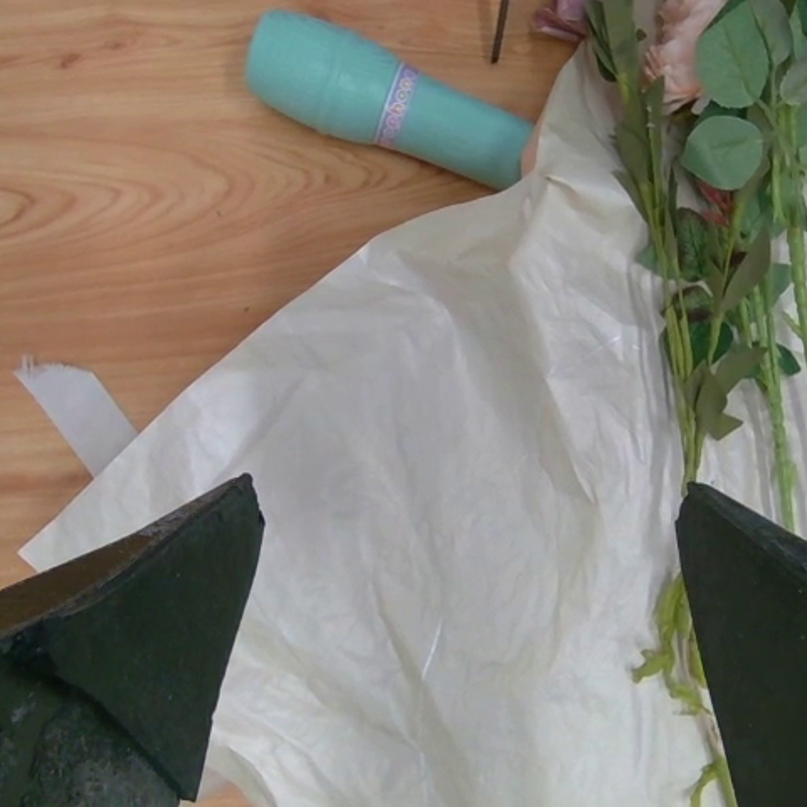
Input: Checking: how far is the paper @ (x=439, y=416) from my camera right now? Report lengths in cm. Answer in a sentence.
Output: In this image, the depth of the paper @ (x=439, y=416) is roughly 29 centimeters.
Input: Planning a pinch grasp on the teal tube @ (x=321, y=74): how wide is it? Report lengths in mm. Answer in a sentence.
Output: The width of the teal tube @ (x=321, y=74) is 36 millimeters.
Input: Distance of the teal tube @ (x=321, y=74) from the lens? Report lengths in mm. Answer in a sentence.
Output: The distance from the camera to the teal tube @ (x=321, y=74) is 305 millimeters.
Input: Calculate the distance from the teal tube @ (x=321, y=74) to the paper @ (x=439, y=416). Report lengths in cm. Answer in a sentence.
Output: The teal tube @ (x=321, y=74) and the paper @ (x=439, y=416) sit about 15 centimeters from each other.
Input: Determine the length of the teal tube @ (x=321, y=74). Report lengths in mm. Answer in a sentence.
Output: The estimated length of the teal tube @ (x=321, y=74) is 122 millimeters.
